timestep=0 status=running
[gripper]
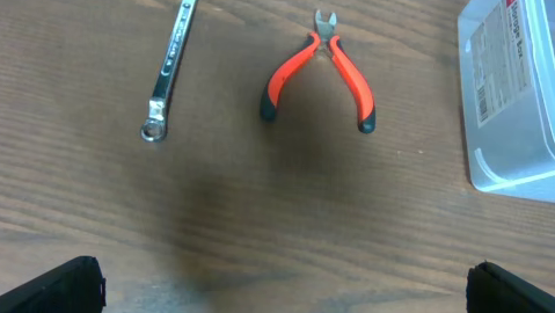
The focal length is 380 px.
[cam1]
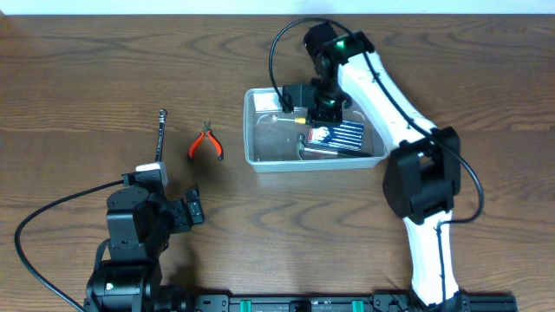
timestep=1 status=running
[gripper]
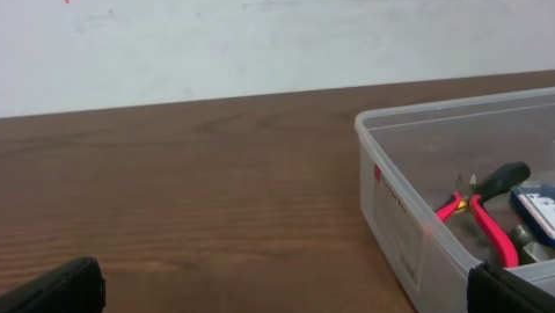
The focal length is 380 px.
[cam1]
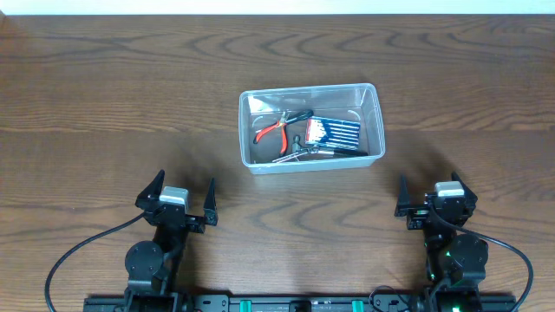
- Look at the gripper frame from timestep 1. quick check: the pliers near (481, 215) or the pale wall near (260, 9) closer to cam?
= pliers
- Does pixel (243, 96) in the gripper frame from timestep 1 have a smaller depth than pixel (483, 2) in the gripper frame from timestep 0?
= No
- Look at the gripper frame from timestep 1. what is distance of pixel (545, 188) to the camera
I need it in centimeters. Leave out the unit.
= 36.2
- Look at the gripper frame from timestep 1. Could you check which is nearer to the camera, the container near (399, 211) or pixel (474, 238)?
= container near (399, 211)
